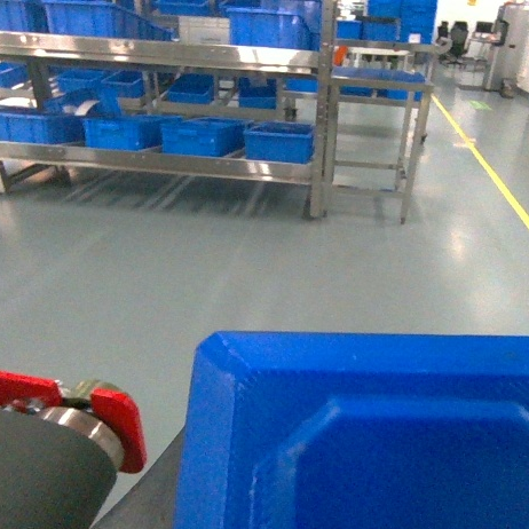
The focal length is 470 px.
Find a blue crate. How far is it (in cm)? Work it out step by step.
Location: (10, 125)
Edge pixels: (33, 142), (35, 112)
Apparent size = √((35 - 33)² + (142 - 112)²) = 30 px
True size ≈ 16.0 cm
Distance = focal length · true size / apparent size = 470 · 16.0 / 30 = 250.7 cm
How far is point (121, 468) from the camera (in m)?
0.407
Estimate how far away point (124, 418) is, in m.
0.384
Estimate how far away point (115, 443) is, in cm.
38.1
